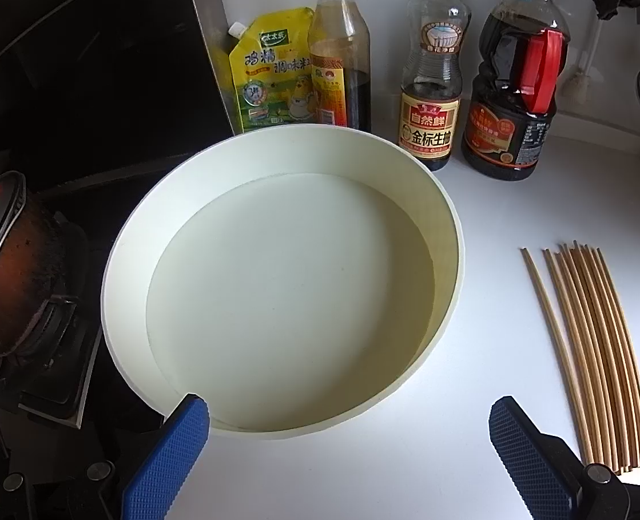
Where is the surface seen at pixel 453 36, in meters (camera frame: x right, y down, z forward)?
(0.114, -0.208, 0.255)

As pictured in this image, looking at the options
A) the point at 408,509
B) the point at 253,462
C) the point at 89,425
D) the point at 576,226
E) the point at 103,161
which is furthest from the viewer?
the point at 103,161

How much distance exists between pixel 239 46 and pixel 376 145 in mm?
246

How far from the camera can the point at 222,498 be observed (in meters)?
0.218

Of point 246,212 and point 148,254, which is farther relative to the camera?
point 246,212

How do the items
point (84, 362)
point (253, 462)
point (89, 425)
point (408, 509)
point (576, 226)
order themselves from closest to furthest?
point (408, 509) → point (253, 462) → point (89, 425) → point (84, 362) → point (576, 226)

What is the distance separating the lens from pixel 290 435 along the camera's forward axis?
171mm

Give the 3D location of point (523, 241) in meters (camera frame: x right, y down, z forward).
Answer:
(0.210, -0.024, 0.323)

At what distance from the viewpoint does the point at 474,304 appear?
289 millimetres

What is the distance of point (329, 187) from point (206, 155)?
13.0 cm

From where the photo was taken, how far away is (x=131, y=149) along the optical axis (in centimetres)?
44.8

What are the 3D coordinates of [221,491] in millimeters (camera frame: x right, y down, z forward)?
(-82, 176, 222)

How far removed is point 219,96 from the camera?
388mm

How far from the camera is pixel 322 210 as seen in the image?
1.109 ft

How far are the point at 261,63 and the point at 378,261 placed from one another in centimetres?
30.6

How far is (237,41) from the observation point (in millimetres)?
392

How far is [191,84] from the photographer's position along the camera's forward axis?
36.9cm

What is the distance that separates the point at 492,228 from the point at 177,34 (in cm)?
40.9

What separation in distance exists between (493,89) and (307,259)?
262mm

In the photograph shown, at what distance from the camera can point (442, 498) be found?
20.0 cm

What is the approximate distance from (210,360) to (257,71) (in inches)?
13.99

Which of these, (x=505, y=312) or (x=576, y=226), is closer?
(x=505, y=312)
